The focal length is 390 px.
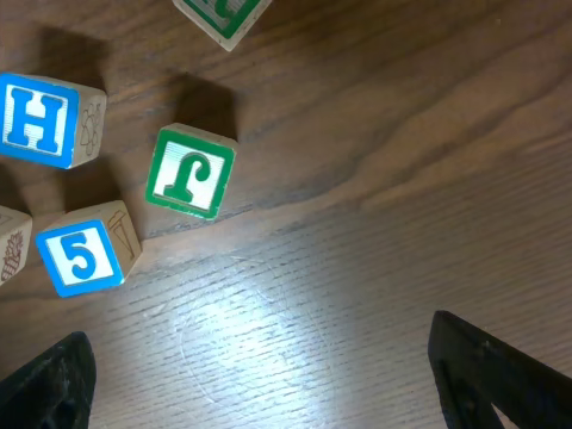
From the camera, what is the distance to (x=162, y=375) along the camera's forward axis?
20.8 centimetres

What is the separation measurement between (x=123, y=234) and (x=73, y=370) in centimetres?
9.2

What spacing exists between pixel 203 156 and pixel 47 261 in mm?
79

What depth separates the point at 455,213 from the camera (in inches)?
7.74

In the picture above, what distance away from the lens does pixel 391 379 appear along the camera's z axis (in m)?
0.22

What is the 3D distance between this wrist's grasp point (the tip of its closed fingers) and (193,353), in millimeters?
125

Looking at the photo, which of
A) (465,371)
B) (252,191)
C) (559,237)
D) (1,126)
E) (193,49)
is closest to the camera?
(465,371)

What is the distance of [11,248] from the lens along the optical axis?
162 mm

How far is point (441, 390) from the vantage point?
94 mm

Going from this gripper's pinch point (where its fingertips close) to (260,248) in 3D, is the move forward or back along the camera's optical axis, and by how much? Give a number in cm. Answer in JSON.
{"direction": "forward", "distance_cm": 9.7}

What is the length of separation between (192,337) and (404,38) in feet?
0.58

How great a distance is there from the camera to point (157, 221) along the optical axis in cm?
18.2

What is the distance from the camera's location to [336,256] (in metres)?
0.20

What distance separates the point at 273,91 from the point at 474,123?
0.09m

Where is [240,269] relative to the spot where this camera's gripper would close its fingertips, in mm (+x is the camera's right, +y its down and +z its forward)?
(-14, -7, 100)

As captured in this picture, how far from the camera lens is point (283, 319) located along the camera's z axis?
0.672 feet

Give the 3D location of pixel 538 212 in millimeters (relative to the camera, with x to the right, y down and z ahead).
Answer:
(123, -1, 201)

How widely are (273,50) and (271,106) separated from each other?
0.92 inches

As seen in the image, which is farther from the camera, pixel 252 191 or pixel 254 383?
pixel 254 383

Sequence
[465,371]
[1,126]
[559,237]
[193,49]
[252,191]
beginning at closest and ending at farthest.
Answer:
[465,371], [1,126], [193,49], [252,191], [559,237]

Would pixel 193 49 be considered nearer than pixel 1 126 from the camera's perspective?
No

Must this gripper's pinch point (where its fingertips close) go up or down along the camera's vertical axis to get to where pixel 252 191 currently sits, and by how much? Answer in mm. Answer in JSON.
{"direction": "up", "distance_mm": 45}

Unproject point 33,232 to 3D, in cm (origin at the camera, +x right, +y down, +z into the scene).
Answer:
(-12.3, 0.9, 17.7)

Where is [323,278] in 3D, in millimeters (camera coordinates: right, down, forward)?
(19, 32, 200)

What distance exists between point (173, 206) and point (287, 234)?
0.204 ft

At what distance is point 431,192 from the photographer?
0.19m

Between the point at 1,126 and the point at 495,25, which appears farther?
the point at 495,25
